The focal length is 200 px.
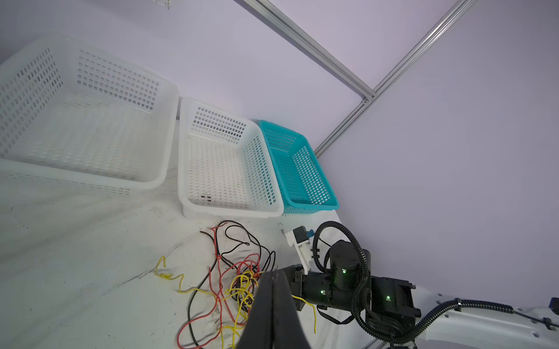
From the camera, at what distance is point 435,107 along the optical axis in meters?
0.694

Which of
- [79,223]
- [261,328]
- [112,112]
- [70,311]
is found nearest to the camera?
[261,328]

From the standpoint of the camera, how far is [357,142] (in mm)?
910

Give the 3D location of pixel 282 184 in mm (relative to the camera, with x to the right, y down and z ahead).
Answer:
(25, 35, 580)

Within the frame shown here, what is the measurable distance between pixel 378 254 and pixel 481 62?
0.689 meters

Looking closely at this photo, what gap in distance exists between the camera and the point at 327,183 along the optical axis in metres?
0.750

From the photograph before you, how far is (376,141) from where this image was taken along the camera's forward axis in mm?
839

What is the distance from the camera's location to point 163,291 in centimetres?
36.2

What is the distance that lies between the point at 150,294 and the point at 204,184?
0.851 feet

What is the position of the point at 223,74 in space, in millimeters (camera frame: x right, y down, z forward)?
(-154, -278, 599)

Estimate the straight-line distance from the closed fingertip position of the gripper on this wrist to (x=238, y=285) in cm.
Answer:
39.6

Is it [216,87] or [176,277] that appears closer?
[176,277]

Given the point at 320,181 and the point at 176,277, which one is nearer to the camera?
the point at 176,277

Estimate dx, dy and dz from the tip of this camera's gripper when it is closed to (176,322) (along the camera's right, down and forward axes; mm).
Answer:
(-172, 197, 253)

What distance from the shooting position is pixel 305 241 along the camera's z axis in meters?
0.423

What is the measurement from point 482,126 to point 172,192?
0.908m

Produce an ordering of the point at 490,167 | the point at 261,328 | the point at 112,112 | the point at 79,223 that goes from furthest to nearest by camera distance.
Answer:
the point at 490,167 → the point at 112,112 → the point at 79,223 → the point at 261,328

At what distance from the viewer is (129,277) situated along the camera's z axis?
1.137 ft

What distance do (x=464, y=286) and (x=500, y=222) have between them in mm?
203

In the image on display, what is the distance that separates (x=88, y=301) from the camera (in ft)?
0.991

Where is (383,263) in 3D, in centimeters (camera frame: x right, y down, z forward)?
(42.4, 33.4, 76.6)

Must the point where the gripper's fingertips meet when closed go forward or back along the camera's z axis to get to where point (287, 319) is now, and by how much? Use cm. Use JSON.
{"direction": "back", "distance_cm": 2.9}

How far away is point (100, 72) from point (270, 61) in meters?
0.447

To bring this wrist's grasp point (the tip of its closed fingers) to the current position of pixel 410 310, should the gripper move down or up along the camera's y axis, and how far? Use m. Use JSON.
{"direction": "down", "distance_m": 0.156}

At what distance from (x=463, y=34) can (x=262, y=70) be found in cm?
68.4

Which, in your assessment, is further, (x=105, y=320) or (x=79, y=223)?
(x=79, y=223)

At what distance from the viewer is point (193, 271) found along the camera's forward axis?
40.9 centimetres
